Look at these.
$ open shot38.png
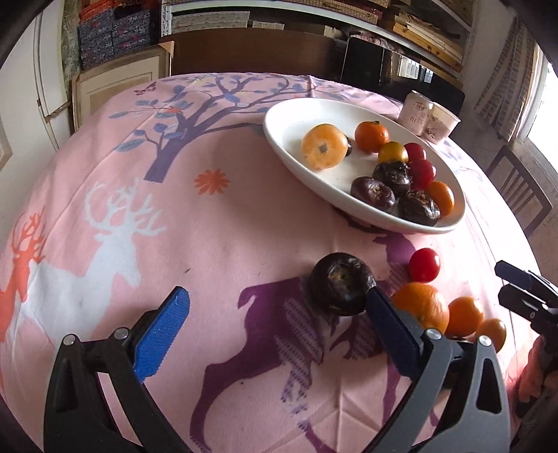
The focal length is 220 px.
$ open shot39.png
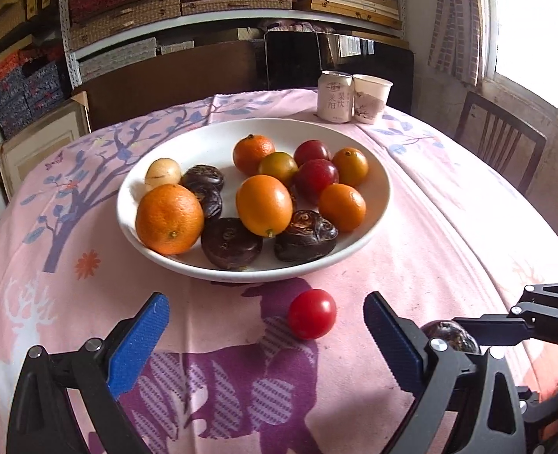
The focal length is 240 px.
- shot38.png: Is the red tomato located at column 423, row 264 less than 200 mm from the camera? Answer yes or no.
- Yes.
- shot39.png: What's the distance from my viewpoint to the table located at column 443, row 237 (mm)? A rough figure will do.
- Roughly 194 mm.
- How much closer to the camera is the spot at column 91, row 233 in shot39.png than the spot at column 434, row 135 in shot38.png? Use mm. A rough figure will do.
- 146 mm.
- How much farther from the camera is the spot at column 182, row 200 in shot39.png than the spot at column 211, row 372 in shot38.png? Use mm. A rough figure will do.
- 42 mm.
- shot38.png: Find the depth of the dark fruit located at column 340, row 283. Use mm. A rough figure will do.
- Roughly 117 mm.
